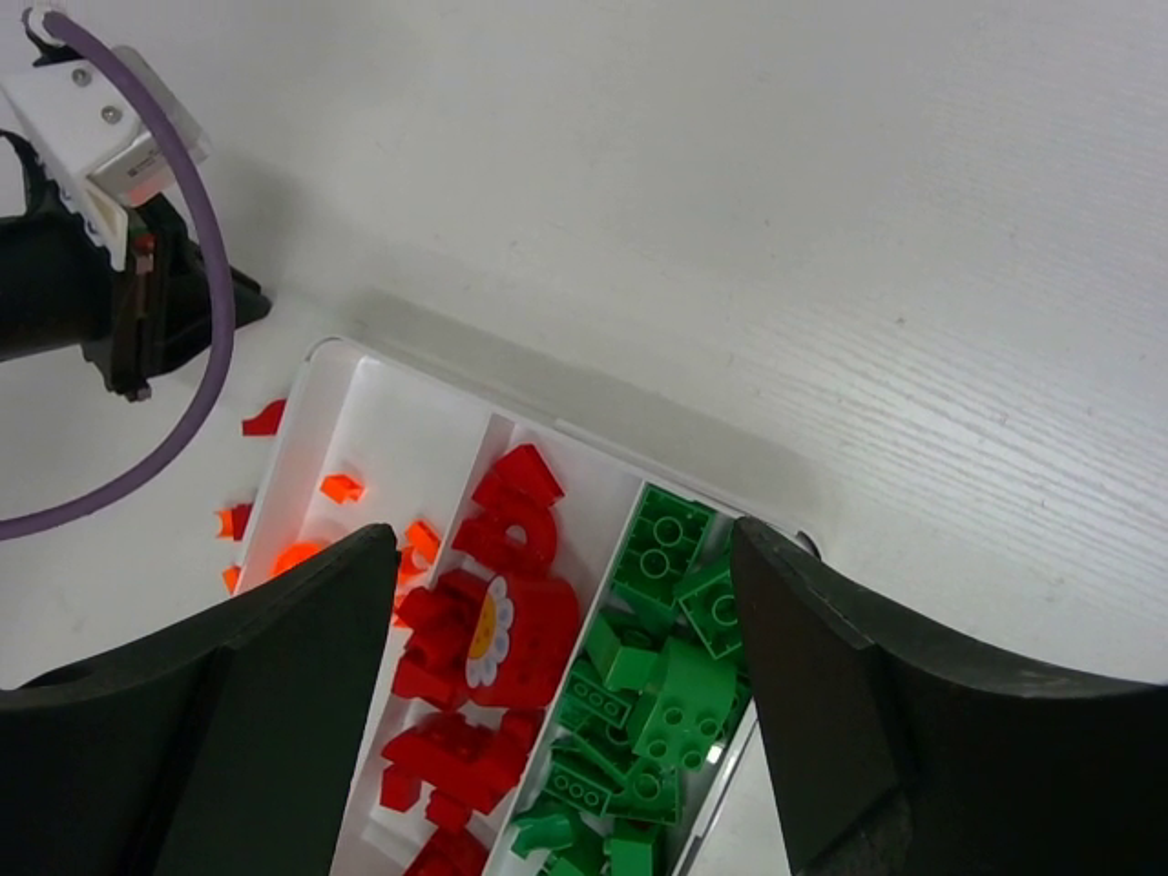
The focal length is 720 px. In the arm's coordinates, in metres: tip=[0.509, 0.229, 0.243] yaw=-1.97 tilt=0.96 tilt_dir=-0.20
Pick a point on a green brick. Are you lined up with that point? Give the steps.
Green brick: at (707, 592)
Going straight down, the gripper lands at: (686, 508)
Error right in the image ≈ 0.008 m
Error up in the image ≈ -0.036 m
Image right, in the arm's axes = (cos(yaw), sin(yaw)) = (cos(-1.97), sin(-1.97)) = (-0.389, -0.921)
Image up, in the arm's axes = (-sin(yaw), cos(yaw)) = (0.921, -0.389)
Move = error right × image right + error up × image up = 0.008 × (-0.389, -0.921) + (-0.036) × (0.921, -0.389) = (-0.036, 0.007) m
New position = tip + move = (0.509, 0.229) + (-0.036, 0.007) = (0.473, 0.236) m
Length of the move = √((-0.036)² + 0.007²) = 0.037 m
Lined up (within 0.02 m)? 0.037 ≥ 0.02, so no
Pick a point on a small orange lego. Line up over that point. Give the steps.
Small orange lego: at (342, 488)
Going straight down, the gripper lands at: (686, 508)
Error right in the image ≈ -0.187 m
Error up in the image ≈ 0.010 m
Image right, in the arm's axes = (cos(yaw), sin(yaw)) = (cos(-1.97), sin(-1.97)) = (-0.389, -0.921)
Image up, in the arm's axes = (-sin(yaw), cos(yaw)) = (0.921, -0.389)
Move = error right × image right + error up × image up = -0.187 × (-0.389, -0.921) + 0.010 × (0.921, -0.389) = (0.082, 0.168) m
New position = tip + move = (0.509, 0.229) + (0.082, 0.168) = (0.591, 0.397) m
Length of the move = √(0.082² + 0.168²) = 0.187 m
Lined up to begin with (within 0.02 m)? 0.187 ≥ 0.02, so no
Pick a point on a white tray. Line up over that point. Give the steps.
White tray: at (420, 438)
Going straight down, the gripper lands at: (686, 508)
Error right in the image ≈ -0.146 m
Error up in the image ≈ 0.036 m
Image right, in the arm's axes = (cos(yaw), sin(yaw)) = (cos(-1.97), sin(-1.97)) = (-0.389, -0.921)
Image up, in the arm's axes = (-sin(yaw), cos(yaw)) = (0.921, -0.389)
Move = error right × image right + error up × image up = -0.146 × (-0.389, -0.921) + 0.036 × (0.921, -0.389) = (0.090, 0.120) m
New position = tip + move = (0.509, 0.229) + (0.090, 0.120) = (0.599, 0.349) m
Length of the move = √(0.090² + 0.120²) = 0.150 m
Lined up to begin with (within 0.02 m)? 0.150 ≥ 0.02, so no
